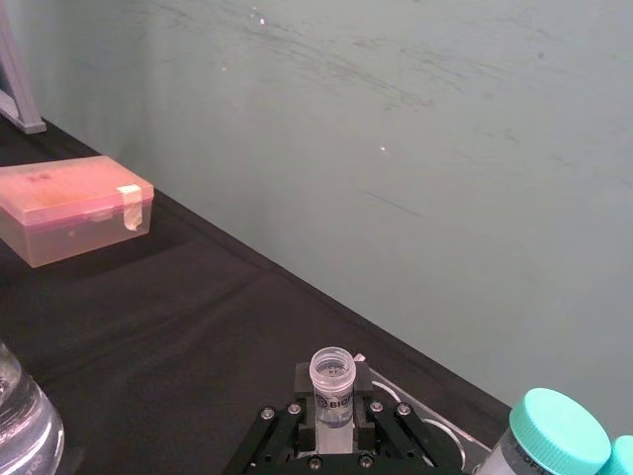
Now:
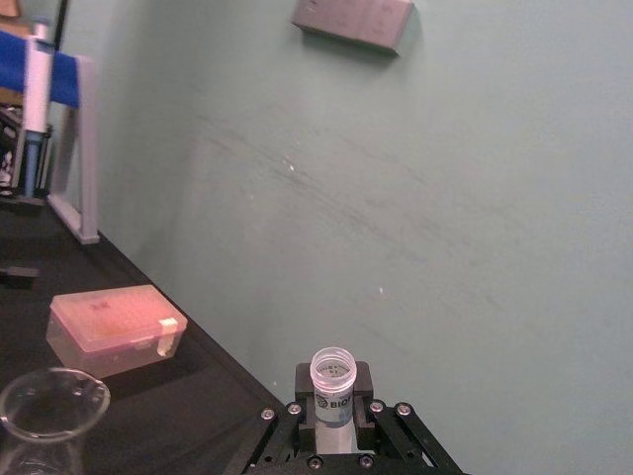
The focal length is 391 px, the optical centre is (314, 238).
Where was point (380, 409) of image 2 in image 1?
on the gripper
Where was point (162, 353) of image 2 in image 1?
[132, 228]
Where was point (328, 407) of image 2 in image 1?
moved
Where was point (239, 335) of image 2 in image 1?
[239, 228]
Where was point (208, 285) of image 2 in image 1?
[196, 181]
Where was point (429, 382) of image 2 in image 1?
[445, 240]
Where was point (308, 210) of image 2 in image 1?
[288, 70]
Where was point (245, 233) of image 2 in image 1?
[224, 113]
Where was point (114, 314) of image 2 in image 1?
[58, 184]
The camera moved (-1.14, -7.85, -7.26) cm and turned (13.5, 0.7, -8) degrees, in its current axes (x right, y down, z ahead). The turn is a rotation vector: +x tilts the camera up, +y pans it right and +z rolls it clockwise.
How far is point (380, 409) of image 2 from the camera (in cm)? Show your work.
Match in image 1: it moves with the camera, so can't triangulate
Depth ≈ 13.6 cm
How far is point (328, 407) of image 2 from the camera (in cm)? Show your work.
Match in image 1: it moved, so can't triangulate
Depth ≈ 14.2 cm
